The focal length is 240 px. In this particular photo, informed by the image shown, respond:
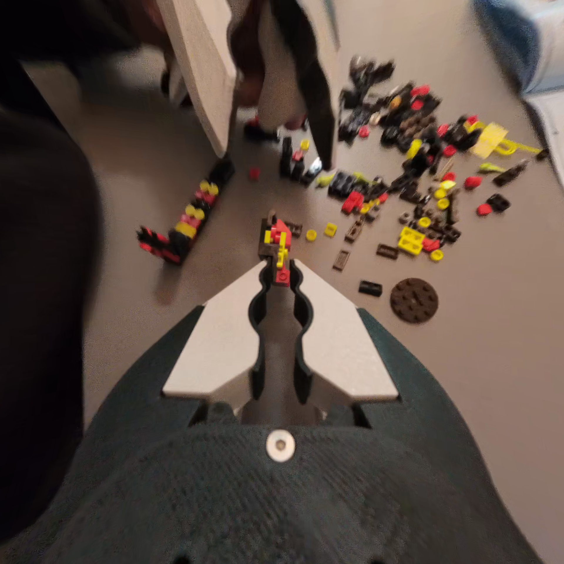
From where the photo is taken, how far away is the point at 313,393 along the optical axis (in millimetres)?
73

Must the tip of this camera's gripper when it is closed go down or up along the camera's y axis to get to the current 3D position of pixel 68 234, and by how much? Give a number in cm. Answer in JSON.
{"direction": "up", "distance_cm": 2.1}

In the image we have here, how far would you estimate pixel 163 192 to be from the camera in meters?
0.207

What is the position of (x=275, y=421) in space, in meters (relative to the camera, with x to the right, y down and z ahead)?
(-0.004, 0.094, 0.160)

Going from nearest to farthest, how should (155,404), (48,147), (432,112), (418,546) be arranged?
(418,546)
(155,404)
(48,147)
(432,112)

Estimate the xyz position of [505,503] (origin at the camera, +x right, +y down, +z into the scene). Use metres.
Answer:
(0.134, 0.133, 0.142)

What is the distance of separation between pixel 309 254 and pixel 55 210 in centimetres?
18.9

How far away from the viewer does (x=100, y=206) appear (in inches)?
8.20

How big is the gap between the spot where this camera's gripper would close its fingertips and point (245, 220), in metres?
0.065

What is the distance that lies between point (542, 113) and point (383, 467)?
0.969ft

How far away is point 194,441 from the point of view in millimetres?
50

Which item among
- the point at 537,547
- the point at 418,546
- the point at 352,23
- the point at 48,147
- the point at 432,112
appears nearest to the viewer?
the point at 418,546

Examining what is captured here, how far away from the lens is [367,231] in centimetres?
18.7

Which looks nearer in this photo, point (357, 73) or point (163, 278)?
point (163, 278)

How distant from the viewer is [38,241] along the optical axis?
0.163m

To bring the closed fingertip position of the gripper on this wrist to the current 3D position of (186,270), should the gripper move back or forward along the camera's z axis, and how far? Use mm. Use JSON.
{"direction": "forward", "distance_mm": 36}

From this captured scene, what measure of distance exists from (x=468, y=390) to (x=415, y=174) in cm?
16.4

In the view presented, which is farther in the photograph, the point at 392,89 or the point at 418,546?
the point at 392,89

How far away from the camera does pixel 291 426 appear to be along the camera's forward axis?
0.159 metres

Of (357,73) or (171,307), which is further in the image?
(357,73)

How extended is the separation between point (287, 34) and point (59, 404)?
0.938 ft

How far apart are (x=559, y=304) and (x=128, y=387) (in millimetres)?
256

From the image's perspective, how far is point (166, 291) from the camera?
0.610 feet

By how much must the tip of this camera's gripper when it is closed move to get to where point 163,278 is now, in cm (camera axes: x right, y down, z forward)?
(-9.4, 1.2, 3.6)

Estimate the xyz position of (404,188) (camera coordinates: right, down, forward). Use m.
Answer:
(0.099, -0.075, 0.191)

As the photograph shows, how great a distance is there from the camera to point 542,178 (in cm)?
18.6
